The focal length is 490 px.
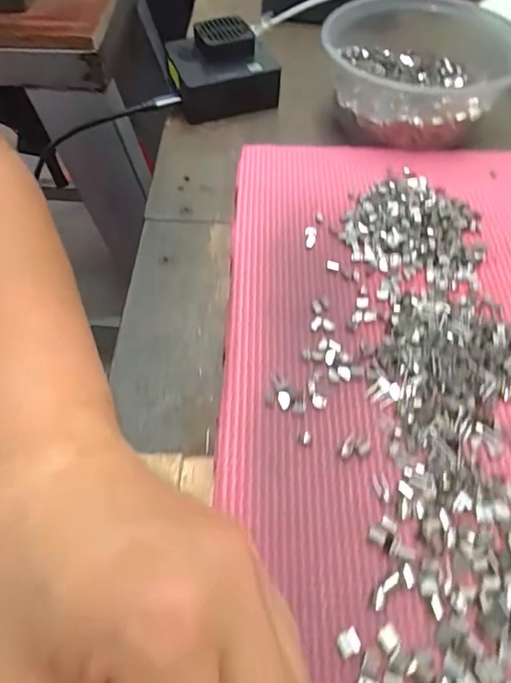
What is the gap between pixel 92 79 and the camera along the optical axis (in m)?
0.562

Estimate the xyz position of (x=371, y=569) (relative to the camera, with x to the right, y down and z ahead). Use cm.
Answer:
(4.4, 8.7, 20.3)

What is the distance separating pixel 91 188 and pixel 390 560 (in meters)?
0.667

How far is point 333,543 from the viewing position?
0.685 feet

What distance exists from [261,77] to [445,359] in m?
0.255

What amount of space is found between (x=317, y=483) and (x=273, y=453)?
0.022 m

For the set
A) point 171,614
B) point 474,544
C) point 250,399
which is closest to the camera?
point 171,614

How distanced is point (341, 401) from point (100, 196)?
0.609 m

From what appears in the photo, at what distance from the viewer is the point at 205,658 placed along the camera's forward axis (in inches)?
4.45

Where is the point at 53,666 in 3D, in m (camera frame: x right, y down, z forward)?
(-0.046, 0.074, 0.117)

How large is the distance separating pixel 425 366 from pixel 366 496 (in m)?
0.070

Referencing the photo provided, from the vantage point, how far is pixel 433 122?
32.6 cm

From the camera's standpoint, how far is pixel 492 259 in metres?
0.289

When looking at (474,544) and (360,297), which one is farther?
(360,297)

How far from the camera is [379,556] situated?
8.10 inches

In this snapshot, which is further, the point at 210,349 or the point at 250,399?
the point at 210,349

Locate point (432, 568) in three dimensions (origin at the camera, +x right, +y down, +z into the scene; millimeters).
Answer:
(68, 87, 205)

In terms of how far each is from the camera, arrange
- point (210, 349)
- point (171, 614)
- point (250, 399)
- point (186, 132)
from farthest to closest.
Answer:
point (186, 132)
point (210, 349)
point (250, 399)
point (171, 614)

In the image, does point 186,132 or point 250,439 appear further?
point 186,132

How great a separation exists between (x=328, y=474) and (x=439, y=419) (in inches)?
2.25

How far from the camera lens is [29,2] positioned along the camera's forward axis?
0.537 metres

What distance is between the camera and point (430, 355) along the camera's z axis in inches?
9.78

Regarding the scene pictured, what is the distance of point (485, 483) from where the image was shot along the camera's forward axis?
0.728 feet
